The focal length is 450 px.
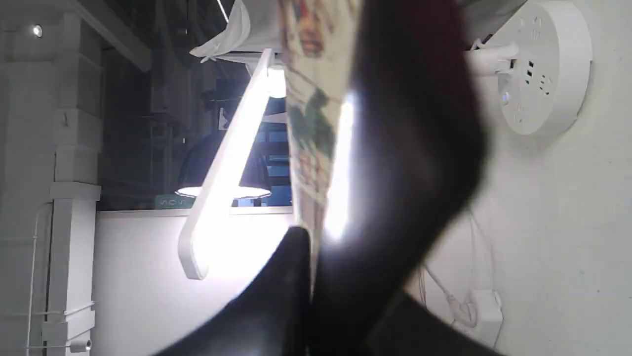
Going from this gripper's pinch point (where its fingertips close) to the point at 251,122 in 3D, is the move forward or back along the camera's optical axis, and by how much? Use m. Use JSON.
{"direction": "forward", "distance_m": 0.283}

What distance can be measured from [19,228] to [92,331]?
1.026 m

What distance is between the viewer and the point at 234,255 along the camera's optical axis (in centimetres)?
381.0

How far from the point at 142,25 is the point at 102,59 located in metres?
0.865

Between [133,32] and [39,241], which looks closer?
[39,241]

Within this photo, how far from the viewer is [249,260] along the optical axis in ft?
12.416

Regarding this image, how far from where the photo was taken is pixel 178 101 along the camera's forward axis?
16.896 feet

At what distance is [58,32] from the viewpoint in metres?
4.167

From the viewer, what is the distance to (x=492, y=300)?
2.192ft

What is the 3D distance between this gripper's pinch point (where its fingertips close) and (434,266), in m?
0.950

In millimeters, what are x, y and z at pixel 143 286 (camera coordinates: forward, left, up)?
(3773, 1481, -1097)

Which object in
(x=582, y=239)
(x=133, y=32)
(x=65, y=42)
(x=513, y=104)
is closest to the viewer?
(x=582, y=239)

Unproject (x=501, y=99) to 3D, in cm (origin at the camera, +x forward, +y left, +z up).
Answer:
(55.0, -21.9, 6.6)

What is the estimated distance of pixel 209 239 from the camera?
0.303 m

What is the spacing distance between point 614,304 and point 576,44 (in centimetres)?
24.4

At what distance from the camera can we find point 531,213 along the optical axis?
22.16 inches

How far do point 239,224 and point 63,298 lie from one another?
4.737 ft

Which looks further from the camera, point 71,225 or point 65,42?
point 65,42

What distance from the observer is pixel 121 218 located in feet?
13.269

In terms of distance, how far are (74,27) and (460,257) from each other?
441.4 cm

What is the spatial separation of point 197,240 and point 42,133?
4.305 m

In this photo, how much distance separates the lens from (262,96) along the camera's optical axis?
0.442m

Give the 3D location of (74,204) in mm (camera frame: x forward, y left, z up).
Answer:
(3746, 2040, -419)

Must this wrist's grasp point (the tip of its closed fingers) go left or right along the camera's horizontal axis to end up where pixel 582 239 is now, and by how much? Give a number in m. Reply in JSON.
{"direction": "right", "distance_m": 0.264}

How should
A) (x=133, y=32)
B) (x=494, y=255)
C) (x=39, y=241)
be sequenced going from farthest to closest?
(x=133, y=32) > (x=39, y=241) > (x=494, y=255)

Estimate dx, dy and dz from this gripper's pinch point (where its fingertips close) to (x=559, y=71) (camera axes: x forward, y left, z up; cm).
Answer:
(31.8, -23.0, 10.9)

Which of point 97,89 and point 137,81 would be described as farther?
point 137,81
